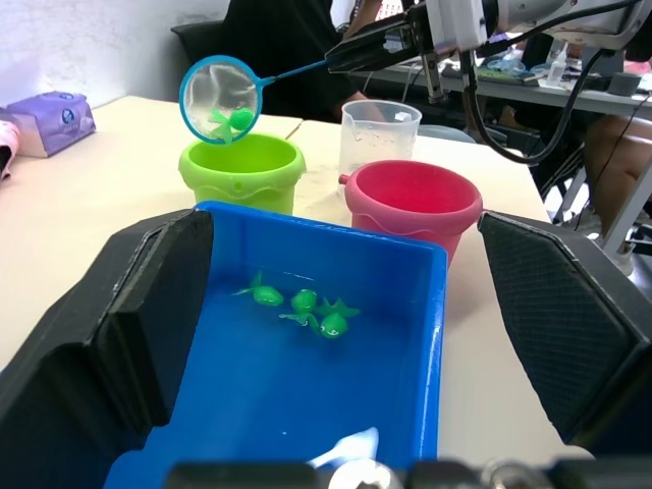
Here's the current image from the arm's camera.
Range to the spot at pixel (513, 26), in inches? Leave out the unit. 11.9
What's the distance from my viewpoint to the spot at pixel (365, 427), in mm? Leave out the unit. 224
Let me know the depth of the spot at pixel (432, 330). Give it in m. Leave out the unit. 0.213
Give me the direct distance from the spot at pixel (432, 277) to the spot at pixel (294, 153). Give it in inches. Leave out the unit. 7.2
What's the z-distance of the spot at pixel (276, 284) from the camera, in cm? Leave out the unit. 31.4
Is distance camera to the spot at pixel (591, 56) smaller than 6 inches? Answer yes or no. no
